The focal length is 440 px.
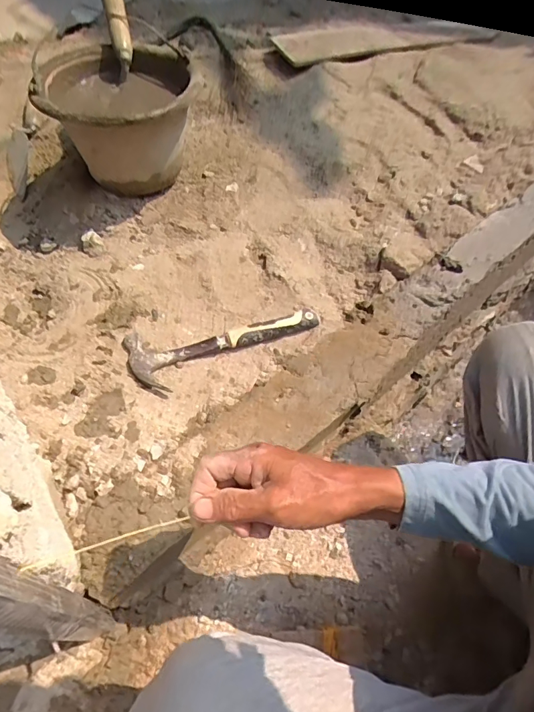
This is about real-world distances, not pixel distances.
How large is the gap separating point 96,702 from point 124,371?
0.400m

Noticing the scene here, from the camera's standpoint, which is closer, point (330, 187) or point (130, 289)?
point (130, 289)

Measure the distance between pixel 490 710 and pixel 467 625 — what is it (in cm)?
27.3

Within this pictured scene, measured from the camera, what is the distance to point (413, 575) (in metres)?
0.635

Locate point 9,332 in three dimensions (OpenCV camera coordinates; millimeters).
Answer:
(-407, -37, 693)

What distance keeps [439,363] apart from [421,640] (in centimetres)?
52.3

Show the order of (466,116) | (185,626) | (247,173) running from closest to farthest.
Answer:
(185,626)
(247,173)
(466,116)

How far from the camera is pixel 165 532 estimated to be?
513mm

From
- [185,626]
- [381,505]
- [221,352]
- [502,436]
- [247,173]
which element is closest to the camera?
[381,505]

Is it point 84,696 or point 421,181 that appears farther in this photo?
point 421,181

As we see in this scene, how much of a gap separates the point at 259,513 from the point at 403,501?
0.374ft

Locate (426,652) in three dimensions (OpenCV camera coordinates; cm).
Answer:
(22.0, 40.8, 60.6)

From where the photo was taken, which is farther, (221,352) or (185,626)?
(221,352)

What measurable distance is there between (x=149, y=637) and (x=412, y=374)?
648mm

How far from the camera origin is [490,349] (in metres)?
0.503

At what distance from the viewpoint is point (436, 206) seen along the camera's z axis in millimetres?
873

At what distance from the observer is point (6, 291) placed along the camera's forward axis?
75.0 cm

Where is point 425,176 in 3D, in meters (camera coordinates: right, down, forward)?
(0.338, -0.380, 0.933)

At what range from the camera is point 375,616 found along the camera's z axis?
2.011 ft

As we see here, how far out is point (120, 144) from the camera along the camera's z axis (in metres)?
0.706

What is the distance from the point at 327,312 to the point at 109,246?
1.268 ft

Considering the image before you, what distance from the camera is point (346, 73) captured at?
3.451ft

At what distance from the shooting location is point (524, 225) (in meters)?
0.871
